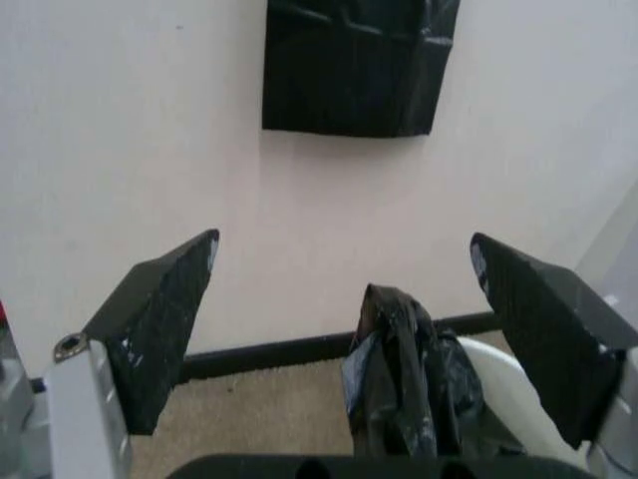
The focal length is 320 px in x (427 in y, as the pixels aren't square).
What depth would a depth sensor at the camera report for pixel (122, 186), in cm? 47.5 cm
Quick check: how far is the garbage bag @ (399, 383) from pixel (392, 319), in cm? 6.1 cm
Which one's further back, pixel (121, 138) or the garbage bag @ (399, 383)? Pixel (121, 138)
